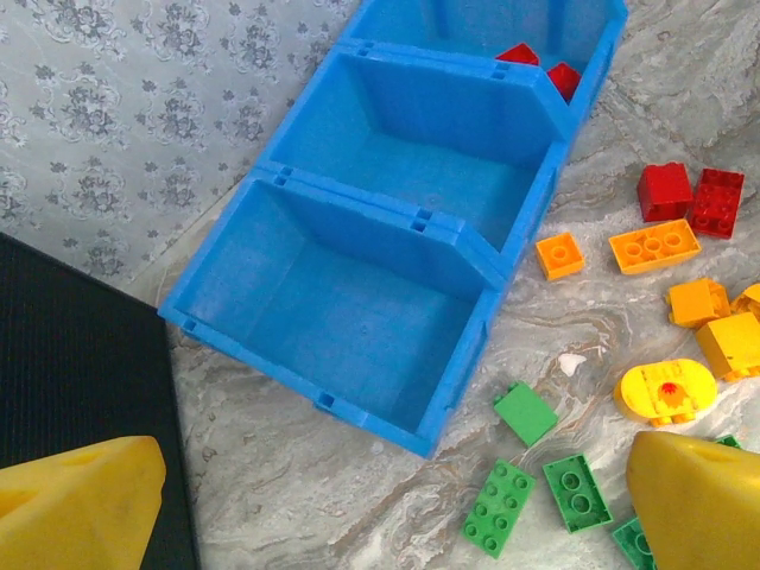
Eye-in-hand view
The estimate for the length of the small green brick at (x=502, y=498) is 0.063 m.
